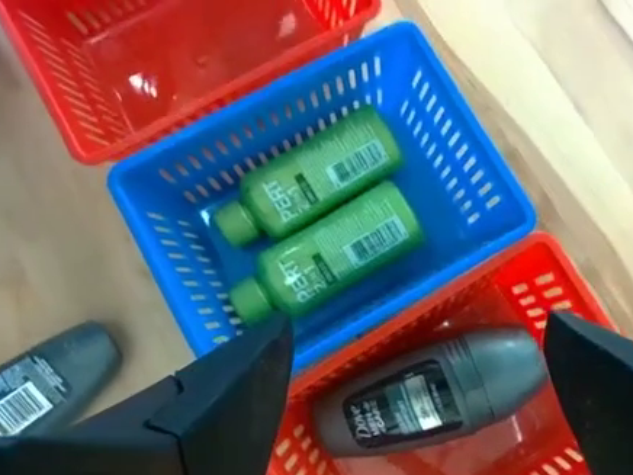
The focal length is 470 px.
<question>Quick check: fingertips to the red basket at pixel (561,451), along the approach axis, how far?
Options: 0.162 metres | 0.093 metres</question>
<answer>0.093 metres</answer>
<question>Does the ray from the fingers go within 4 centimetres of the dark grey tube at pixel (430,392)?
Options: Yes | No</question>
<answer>No</answer>
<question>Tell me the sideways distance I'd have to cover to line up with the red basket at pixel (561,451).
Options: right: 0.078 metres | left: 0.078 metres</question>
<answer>right: 0.078 metres</answer>
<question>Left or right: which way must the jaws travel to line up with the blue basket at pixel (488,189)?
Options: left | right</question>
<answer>right</answer>
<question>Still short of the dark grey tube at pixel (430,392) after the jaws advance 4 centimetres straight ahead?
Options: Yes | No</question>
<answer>Yes</answer>
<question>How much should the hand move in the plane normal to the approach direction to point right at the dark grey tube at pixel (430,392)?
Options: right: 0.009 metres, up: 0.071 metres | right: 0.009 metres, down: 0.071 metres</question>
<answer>right: 0.009 metres, down: 0.071 metres</answer>
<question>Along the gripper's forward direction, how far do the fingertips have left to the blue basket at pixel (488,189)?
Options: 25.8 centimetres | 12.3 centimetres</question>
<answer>12.3 centimetres</answer>
